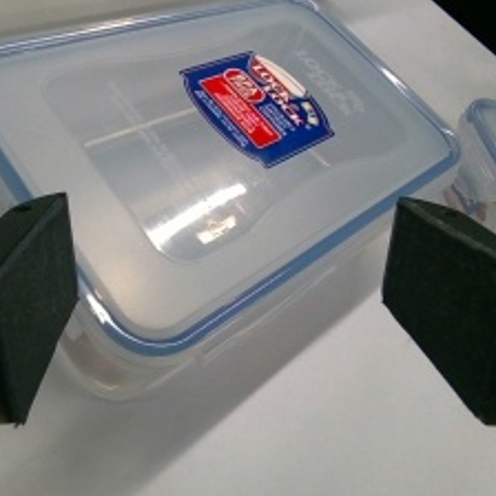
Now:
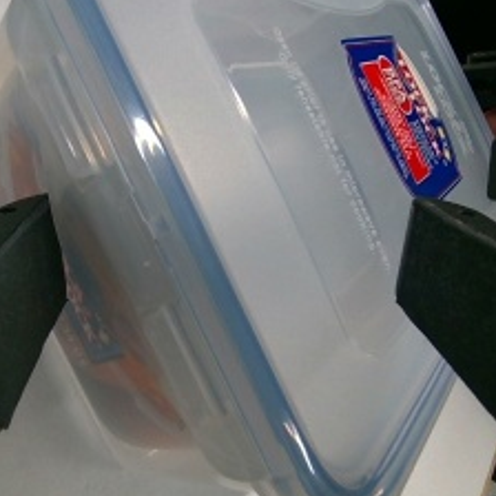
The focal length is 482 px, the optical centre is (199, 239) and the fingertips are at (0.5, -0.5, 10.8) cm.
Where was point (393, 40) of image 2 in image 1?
[250, 54]
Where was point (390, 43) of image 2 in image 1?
[247, 56]
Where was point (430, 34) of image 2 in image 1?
[321, 34]
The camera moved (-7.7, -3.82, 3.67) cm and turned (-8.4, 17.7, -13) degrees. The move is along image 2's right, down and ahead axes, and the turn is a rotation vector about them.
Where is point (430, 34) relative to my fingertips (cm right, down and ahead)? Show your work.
Match in image 1: (321, 34)
Lens distortion: small
Corrected for the turn = (321, 34) rotated by (8.4, -17.7, 13) degrees = (226, -26)
Parallax in x = 226 - 430 = -204 px
Pixels from centre = 226 - 199 = 27 px
Depth = (focal length * move right - pixels from centre * move ahead) / parallax = (482 * (-7.7) - 27 * 3.67) / (-204) = (-3711.4 - 99.09) / (-204) = -3810.49 / (-204) = 18.7 cm
Right of the camera = (x - centre x) * depth / focal length = (430 - 199) * 18.7 / 482 = 9.0 cm
Down from the camera = (y - centre y) * depth / focal length = (34 - 239) * 18.7 / 482 = -8.0 cm
From the fingertips = (right, down, depth) - fingertips = (9.0, -8.0, 18.7) - (0.5, -0.5, 10.8) = (8.5, -7.5, 7.9) cm
If I closed now, would that point be between the fingertips? no
